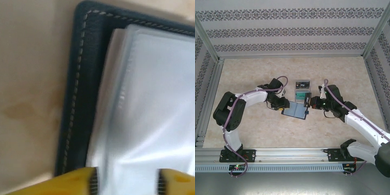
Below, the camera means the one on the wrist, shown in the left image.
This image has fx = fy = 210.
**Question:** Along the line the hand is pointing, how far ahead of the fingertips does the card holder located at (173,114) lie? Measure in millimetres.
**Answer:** approx. 23 mm

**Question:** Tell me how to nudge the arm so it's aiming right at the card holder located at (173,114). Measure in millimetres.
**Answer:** right: 22 mm / up: 19 mm

